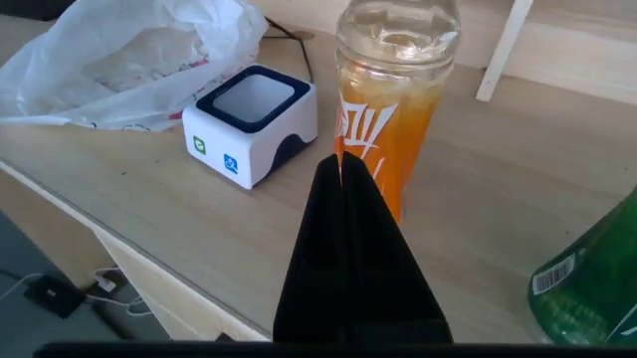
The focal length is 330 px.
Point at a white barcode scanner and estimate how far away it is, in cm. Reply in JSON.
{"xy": [251, 123], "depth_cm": 28.9}
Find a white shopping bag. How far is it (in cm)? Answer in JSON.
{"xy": [129, 58], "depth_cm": 51.9}
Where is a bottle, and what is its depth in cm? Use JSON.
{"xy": [381, 110], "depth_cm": 18.2}
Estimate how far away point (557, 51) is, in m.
0.463
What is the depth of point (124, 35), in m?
0.528
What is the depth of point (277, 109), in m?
0.300
